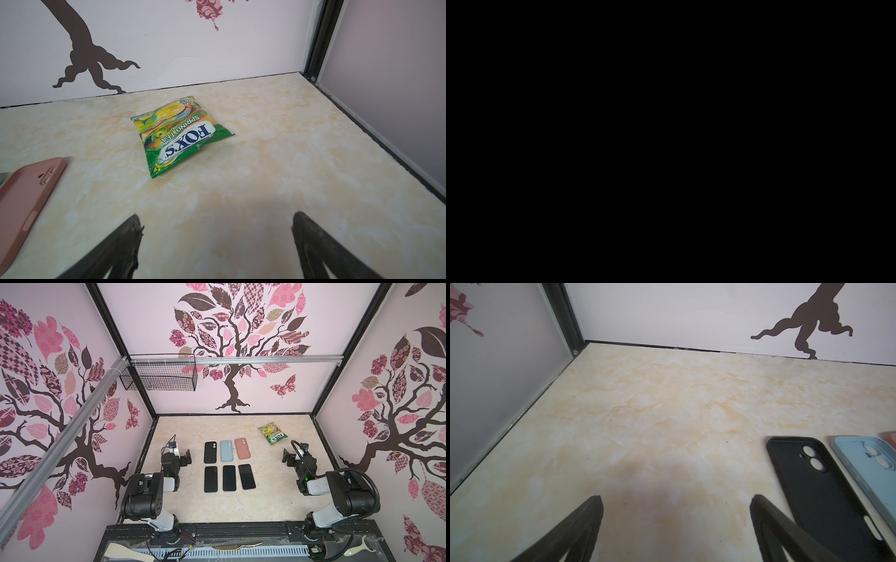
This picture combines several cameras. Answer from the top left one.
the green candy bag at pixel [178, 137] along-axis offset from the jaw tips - 6 in.
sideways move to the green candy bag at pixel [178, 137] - Left: 2 in.
